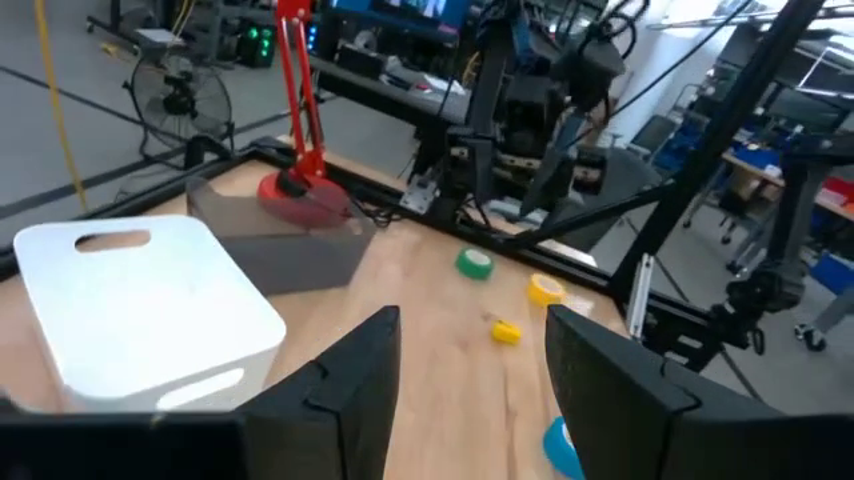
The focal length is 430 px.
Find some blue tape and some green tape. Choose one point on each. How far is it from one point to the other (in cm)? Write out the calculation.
Blue tape: pixel (562, 455), depth ≈ 42.1 cm
Green tape: pixel (475, 266), depth ≈ 68.8 cm
Gap across the image ≈ 18.2 cm
Depth gap = 68.8 - 42.1 = 26.7 cm
Straight-line distance = √(gap across the image² + depth gap²) = √(18.2² + 26.7²) = 32.3 cm
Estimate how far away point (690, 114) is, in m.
4.625
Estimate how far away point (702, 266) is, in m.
3.939
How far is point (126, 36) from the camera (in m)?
3.744
